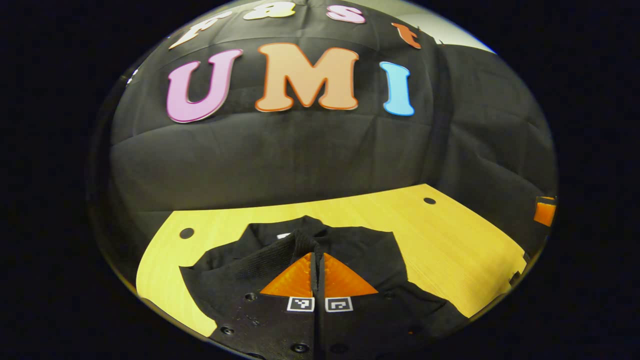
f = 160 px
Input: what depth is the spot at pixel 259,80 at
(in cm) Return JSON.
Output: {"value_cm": 35.0}
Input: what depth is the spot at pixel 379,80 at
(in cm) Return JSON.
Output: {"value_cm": 42.6}
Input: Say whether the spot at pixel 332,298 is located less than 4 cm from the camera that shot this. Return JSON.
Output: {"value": false}
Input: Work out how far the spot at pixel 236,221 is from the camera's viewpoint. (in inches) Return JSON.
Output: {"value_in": 15.7}
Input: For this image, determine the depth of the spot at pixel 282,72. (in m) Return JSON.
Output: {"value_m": 0.353}
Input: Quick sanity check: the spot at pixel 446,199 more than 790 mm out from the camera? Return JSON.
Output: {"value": false}
